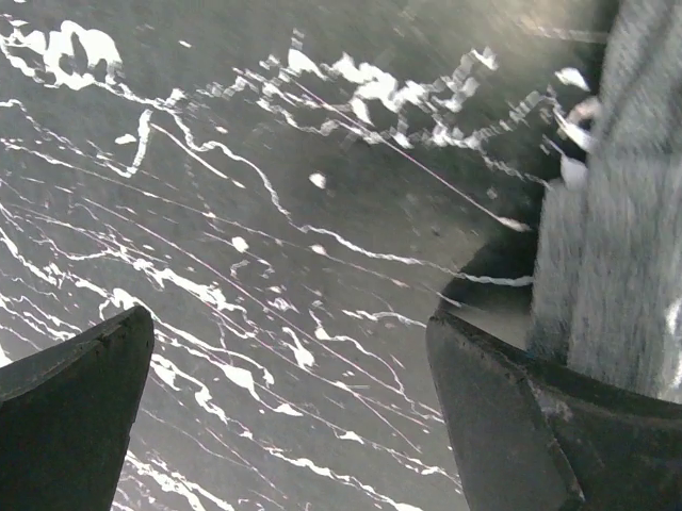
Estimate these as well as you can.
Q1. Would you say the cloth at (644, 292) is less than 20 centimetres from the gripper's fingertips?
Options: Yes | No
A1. Yes

